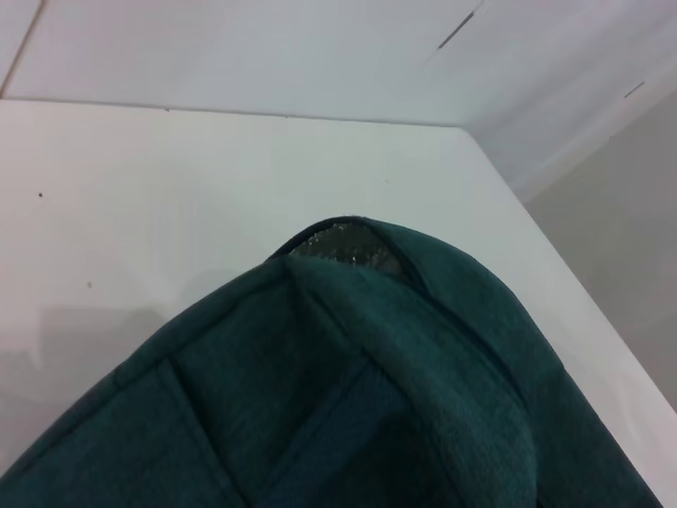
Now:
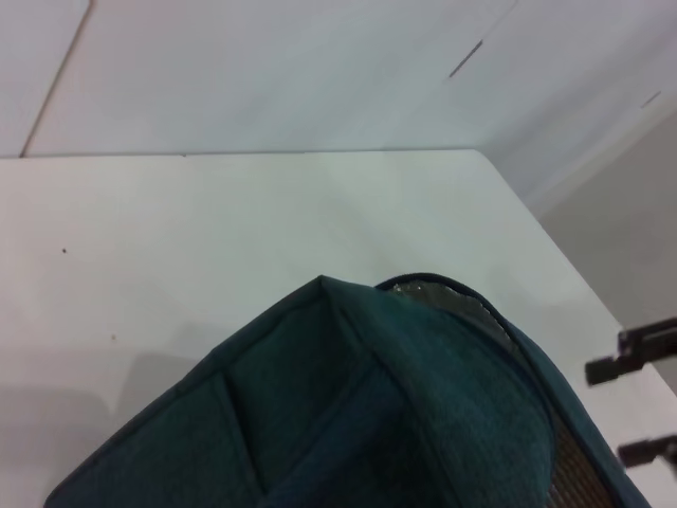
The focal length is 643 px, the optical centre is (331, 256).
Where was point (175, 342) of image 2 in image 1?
[150, 293]
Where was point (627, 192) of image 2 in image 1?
[609, 182]
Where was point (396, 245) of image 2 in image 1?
[378, 215]
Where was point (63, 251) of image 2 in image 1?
[40, 195]
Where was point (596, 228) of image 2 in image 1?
[576, 217]
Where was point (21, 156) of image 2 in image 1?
[0, 96]
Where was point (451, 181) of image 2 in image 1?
[436, 157]
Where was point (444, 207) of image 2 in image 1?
[428, 182]
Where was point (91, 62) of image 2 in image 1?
[73, 0]
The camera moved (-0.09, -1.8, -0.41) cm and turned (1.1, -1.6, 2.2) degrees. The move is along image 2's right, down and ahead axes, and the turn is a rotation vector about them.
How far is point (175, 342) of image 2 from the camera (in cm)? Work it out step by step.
Match in image 1: (150, 293)
Lens distortion: small
Without the rotation = (150, 293) rotated by (-1.1, 1.6, -2.2) degrees = (171, 312)
Disparity in y = 312 - 342 = -30 px
Pixels from centre = 312 - 256 = 56 px
Depth = (focal length · move down - pixels from centre · move ahead) / disparity = (643 · (-1.8) - 56 · (-0.41)) / (-30) = (-1157.4 - (-22.96)) / (-30) = -1134.44 / (-30) = 37.8 cm
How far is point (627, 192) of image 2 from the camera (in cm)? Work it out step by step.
Match in image 1: (609, 182)
Lens distortion: small
Without the rotation = (609, 182) rotated by (-1.1, 1.6, -2.2) degrees = (627, 183)
Disparity in y = 183 - 192 = -9 px, too small to triangulate
Depth by eye ≈ 138.4 cm
